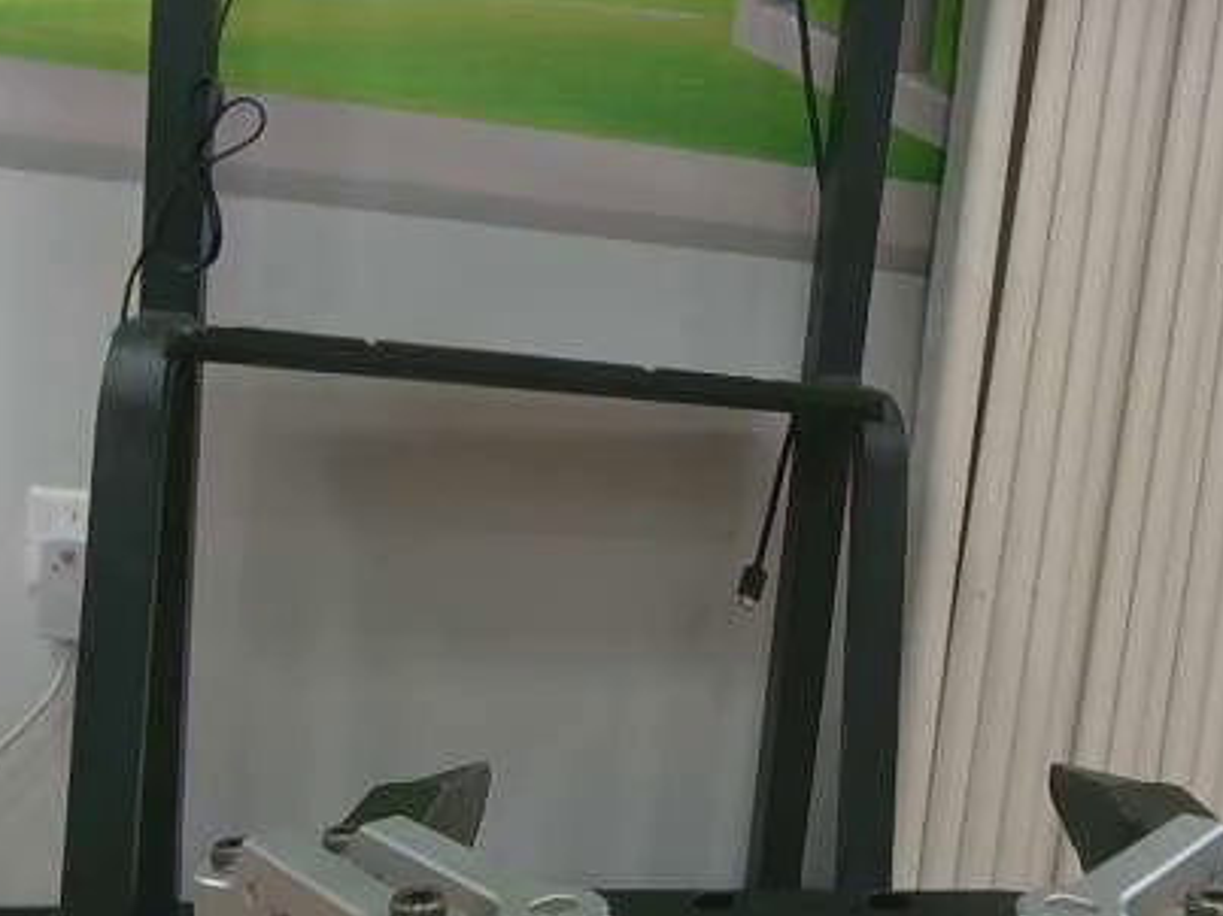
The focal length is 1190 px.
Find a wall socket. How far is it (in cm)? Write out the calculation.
Location: (56, 508)
Edge pixels: (51, 638), (59, 489)
Size in pixels = √((59 - 51)² + (638 - 489)²) = 149 px
True size ≈ 12.3 cm
Depth = focal length · true size / size in pixels = 1190 · 12.3 / 149 = 98.2 cm
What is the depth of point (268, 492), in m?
1.02
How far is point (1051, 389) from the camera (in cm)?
100.6
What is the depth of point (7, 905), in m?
1.03
